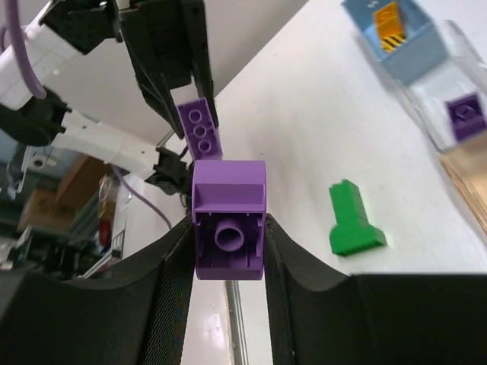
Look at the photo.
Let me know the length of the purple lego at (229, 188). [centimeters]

about 5.7 centimetres

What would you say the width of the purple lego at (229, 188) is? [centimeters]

about 3.1 centimetres

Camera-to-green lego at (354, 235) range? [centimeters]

about 38.9 centimetres

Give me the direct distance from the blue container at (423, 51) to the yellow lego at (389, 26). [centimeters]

about 8.4 centimetres

